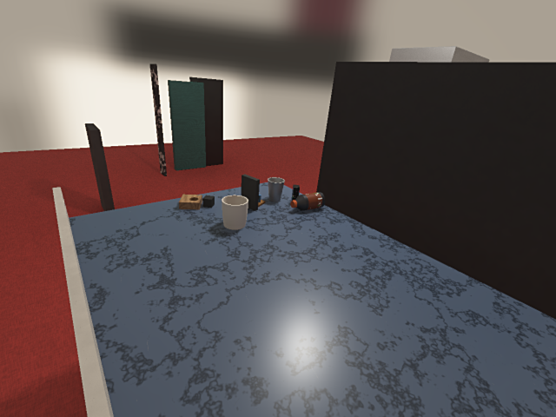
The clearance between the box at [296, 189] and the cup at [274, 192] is 4 centimeters.
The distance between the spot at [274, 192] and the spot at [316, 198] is 18 centimeters.
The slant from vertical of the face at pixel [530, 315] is 90 degrees.
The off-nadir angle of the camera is 65 degrees.
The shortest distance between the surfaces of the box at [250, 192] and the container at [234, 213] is 9 centimeters.
